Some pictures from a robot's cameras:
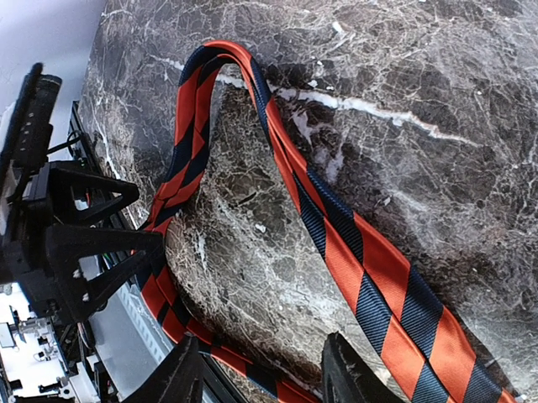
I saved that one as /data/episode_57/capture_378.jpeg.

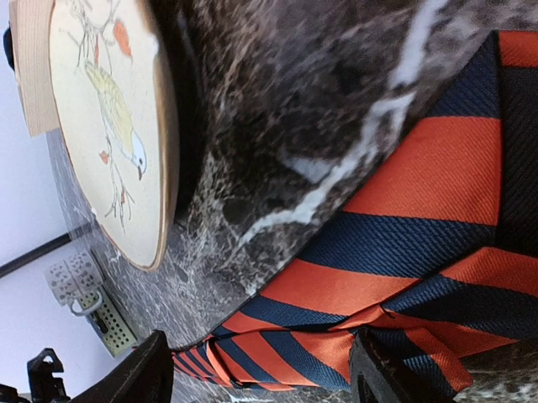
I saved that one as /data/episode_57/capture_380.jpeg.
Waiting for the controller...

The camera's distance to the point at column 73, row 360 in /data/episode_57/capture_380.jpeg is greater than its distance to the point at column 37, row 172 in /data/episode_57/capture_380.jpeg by 4.9 inches.
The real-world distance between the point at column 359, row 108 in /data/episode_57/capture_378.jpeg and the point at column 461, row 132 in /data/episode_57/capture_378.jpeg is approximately 1.9 inches.
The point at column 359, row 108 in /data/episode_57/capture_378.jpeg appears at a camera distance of 4.9 inches.
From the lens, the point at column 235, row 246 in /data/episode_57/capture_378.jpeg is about 7.5 inches away.
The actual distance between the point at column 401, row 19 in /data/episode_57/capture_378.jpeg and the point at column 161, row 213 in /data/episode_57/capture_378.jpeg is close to 8.0 inches.
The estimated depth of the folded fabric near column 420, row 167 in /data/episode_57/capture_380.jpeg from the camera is 2.4 inches.
